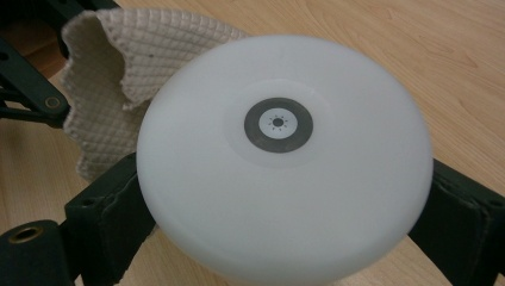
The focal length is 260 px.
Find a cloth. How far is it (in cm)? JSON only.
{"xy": [119, 72], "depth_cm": 10.6}
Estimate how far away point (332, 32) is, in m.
0.281
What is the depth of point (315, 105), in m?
0.072
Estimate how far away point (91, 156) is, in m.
0.106
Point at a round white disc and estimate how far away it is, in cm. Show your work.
Pixel: (286, 173)
Opposite edges: (137, 160), (431, 160)
Size in the image = 431 - 137 = 294 px
Actual size ≈ 7.7 cm
Depth = focal length × actual size / size in the image = 260 × 7.7 / 294 = 6.8 cm
